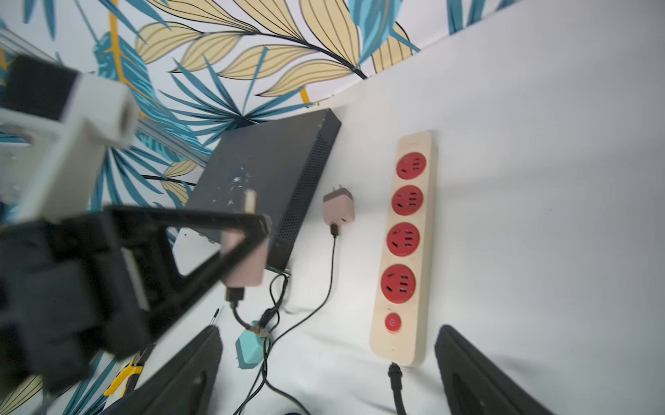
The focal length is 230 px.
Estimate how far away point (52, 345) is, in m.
0.090
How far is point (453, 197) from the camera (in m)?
0.274
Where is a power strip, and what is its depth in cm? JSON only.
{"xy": [398, 334], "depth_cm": 22.2}
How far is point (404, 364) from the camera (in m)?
0.209
